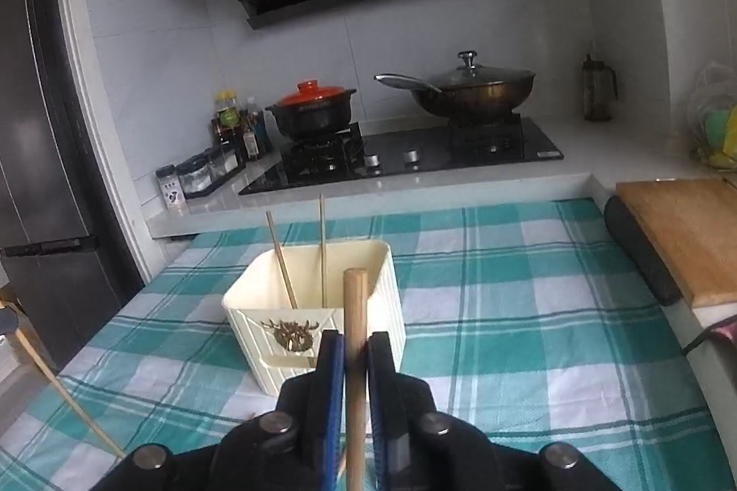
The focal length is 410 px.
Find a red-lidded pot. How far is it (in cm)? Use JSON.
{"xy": [317, 110], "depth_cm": 100.9}
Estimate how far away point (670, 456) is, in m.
0.233
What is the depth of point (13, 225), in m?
1.121
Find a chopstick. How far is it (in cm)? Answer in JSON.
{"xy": [279, 251], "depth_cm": 48.7}
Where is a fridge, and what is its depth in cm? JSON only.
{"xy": [65, 266], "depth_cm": 109.4}
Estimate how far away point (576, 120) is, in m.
1.039
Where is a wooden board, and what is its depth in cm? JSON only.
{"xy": [701, 236], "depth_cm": 36.8}
